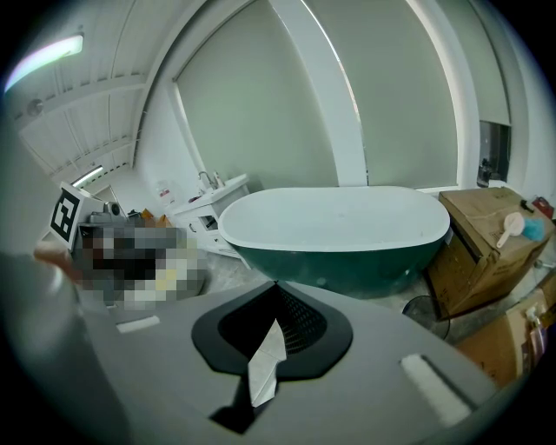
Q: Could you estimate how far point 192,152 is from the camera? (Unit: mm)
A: 1412 millimeters
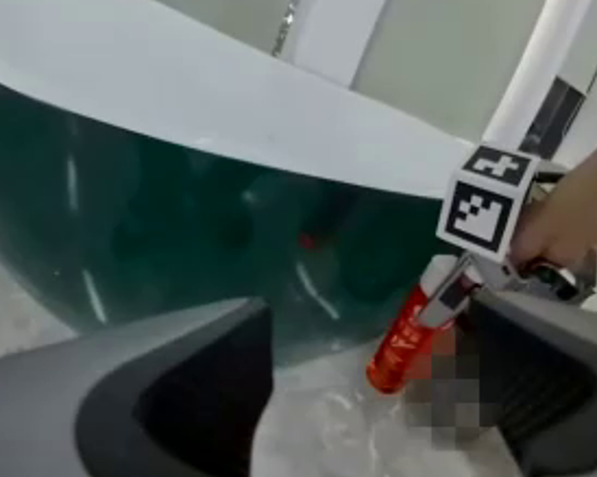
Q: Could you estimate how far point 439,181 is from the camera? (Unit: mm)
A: 913 millimeters
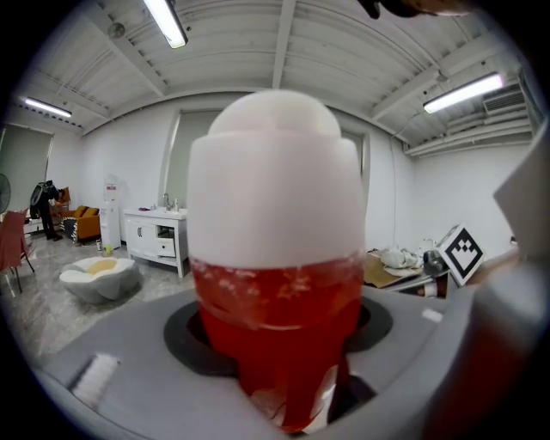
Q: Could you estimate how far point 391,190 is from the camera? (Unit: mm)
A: 1855 millimeters
